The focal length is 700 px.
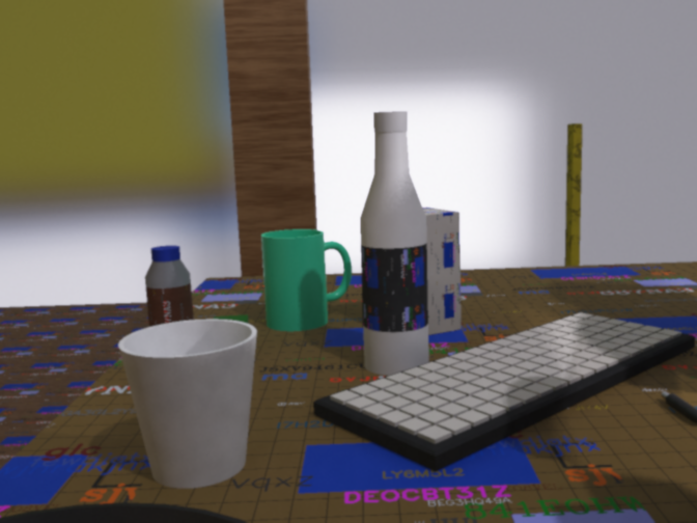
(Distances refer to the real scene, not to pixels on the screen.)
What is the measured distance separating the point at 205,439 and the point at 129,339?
3.27 inches

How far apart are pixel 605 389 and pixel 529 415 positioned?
102 millimetres

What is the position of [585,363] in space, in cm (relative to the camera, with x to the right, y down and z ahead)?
(20.0, 8.6, 58.3)

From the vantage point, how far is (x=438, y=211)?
748 mm

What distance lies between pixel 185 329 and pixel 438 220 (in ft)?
1.07

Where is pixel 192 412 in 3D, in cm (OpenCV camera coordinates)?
(-9.3, 9.0, 42.5)

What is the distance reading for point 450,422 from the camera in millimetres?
477

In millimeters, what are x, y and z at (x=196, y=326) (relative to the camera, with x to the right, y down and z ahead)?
(-105, 45, 493)

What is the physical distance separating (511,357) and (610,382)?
0.277 ft

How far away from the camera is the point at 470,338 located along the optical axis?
72.6 cm

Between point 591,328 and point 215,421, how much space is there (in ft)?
1.35

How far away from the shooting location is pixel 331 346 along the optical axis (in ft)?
2.37

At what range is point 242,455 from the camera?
45.9 cm

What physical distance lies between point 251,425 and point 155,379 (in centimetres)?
13.1

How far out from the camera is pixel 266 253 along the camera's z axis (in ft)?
2.57

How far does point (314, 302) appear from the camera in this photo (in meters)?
0.79

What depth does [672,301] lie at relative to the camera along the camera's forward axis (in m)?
0.84

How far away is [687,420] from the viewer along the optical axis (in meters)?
0.50
